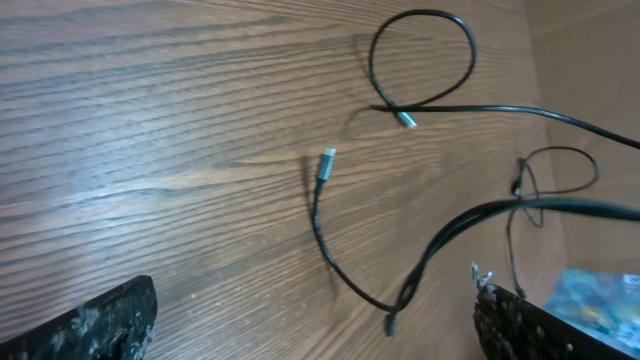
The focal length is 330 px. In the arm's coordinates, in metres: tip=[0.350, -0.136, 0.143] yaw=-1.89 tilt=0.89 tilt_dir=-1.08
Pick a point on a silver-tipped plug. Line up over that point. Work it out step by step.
Silver-tipped plug: pixel (327, 158)
Spot straight below the gripper: (166, 256)
Gap right in the picture ≈ 0.134 m
Gap up in the picture ≈ 0.084 m
Picture right, in the arm's axes = (cos(yaw), sin(yaw)) = (cos(-1.89), sin(-1.89)) = (-0.314, -0.949)
Picture up, in the arm's axes = (-sin(yaw), cos(yaw)) = (0.949, -0.314)
Move = gap right × picture right + gap up × picture up = 0.134 × (-0.314, -0.949) + 0.084 × (0.949, -0.314) = (0.038, -0.154) m
New position = tip + move = (0.350, -0.136) + (0.038, -0.154) = (0.388, -0.290) m
Distance to move = √(0.038² + (-0.154)²) = 0.159 m
Lined up already (within 0.02 m)? 0.159 ≥ 0.02, so no
